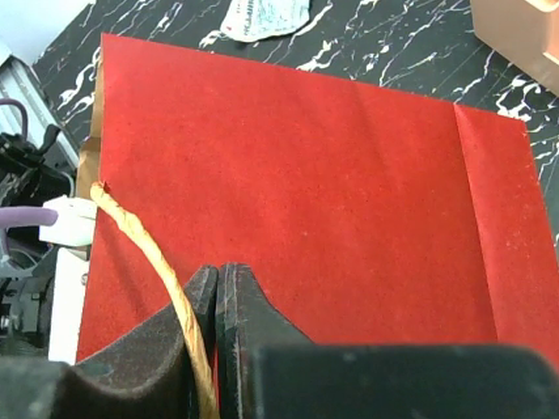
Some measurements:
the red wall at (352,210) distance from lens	22.9cm.
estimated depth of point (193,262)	17.7cm.
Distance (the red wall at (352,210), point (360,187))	1.3cm.
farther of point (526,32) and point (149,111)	Point (526,32).
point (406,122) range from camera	26.6cm.
